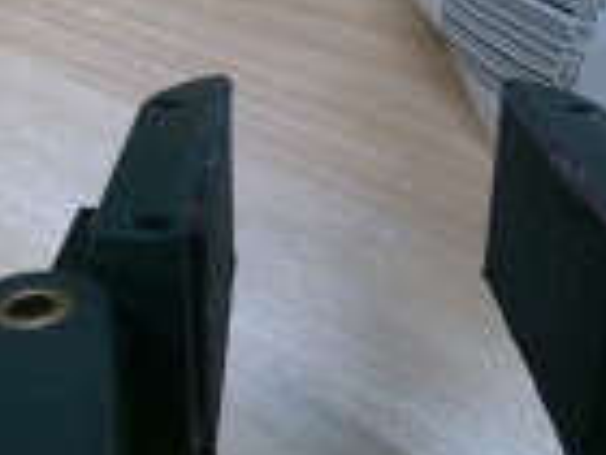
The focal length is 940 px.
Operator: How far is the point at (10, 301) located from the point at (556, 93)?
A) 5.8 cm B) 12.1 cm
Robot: A
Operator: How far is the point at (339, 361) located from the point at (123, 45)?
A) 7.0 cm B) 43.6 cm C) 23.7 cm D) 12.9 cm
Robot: A
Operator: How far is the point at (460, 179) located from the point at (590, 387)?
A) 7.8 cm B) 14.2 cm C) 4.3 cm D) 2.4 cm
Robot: A
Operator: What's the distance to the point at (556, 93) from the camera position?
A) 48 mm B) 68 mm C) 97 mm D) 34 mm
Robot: C
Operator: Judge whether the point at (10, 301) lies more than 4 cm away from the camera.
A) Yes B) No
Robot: A
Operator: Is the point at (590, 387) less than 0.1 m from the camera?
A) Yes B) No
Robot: A
